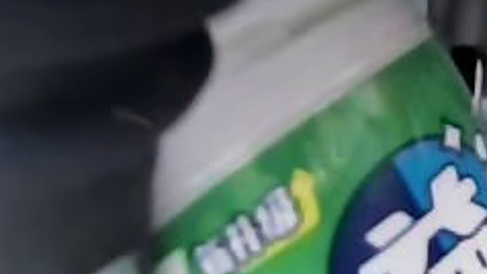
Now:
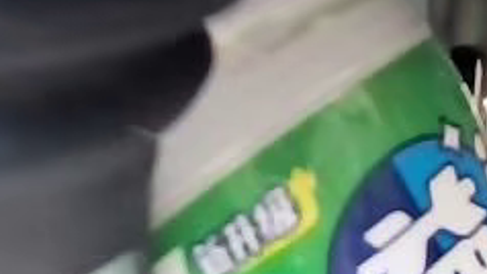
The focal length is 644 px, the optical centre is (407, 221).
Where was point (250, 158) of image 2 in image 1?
moved
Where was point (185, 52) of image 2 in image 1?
on the gripper
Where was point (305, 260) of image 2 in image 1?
moved
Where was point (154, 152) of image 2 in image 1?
on the gripper
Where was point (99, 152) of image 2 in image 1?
on the gripper
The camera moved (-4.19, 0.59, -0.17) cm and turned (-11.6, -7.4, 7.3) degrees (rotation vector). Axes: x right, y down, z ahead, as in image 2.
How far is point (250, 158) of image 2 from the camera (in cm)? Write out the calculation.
Match in image 1: it moved, so can't triangulate
Depth by eye: about 7.5 cm
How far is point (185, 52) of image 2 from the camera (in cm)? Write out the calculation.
Match in image 1: it moves with the camera, so can't triangulate
Depth by eye: about 6.5 cm
